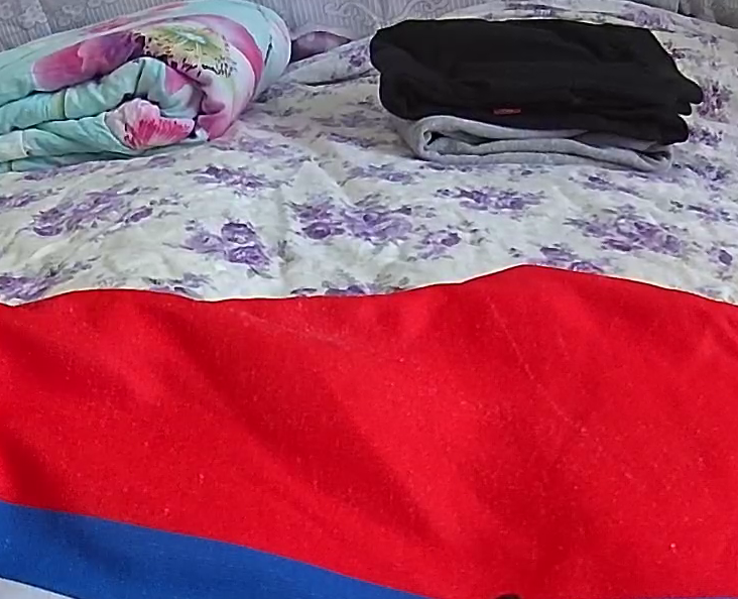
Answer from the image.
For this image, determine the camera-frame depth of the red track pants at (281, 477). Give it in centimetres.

12.8 centimetres or so.

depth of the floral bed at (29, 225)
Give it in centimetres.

Roughly 32.1 centimetres.

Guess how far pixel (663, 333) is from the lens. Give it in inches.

7.7 inches or so.

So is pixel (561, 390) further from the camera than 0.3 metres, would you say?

No.

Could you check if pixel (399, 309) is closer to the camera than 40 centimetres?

Yes.

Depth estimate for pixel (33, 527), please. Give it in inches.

4.0 inches, roughly.

